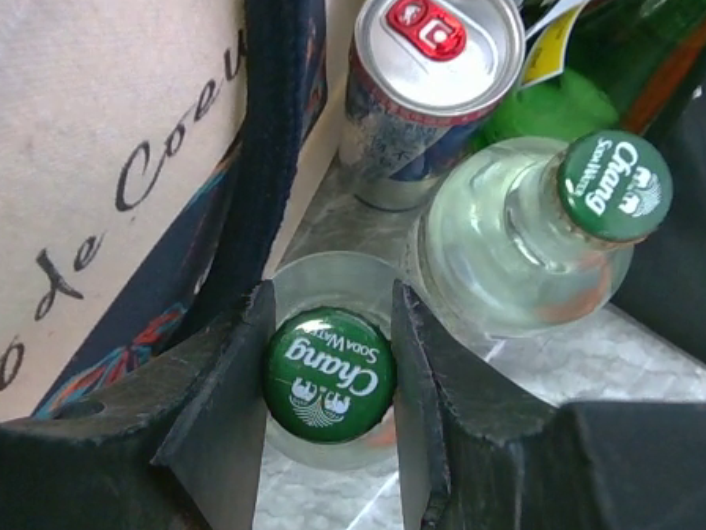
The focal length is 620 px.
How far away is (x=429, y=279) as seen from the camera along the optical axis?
0.723 ft

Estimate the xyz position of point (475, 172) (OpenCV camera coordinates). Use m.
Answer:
(0.039, -0.029, 0.194)

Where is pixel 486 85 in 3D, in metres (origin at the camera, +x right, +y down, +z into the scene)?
(0.040, -0.053, 0.181)

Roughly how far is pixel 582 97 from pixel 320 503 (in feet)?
0.677

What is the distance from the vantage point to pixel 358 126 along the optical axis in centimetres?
21.9

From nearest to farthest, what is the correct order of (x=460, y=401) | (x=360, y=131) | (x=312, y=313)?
1. (x=460, y=401)
2. (x=312, y=313)
3. (x=360, y=131)

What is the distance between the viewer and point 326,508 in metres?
0.288

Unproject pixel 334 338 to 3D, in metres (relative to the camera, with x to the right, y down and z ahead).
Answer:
(-0.004, 0.014, 0.124)

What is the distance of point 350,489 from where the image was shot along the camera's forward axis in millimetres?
290

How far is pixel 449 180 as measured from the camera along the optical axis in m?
0.204

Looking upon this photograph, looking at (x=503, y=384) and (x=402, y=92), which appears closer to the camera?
(x=503, y=384)

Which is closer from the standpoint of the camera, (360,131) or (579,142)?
(579,142)

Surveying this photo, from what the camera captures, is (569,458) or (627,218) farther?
(627,218)

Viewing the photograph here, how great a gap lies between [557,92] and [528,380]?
149mm

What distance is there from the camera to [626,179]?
140mm

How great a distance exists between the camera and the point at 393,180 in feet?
0.815

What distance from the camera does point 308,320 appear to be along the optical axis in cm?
12.6

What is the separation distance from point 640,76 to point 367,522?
8.59 inches

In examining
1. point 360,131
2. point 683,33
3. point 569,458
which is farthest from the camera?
point 360,131

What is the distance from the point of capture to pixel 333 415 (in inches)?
4.80

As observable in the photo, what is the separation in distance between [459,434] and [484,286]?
12.9cm

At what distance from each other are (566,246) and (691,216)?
0.567ft

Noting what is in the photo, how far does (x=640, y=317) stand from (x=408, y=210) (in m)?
0.122
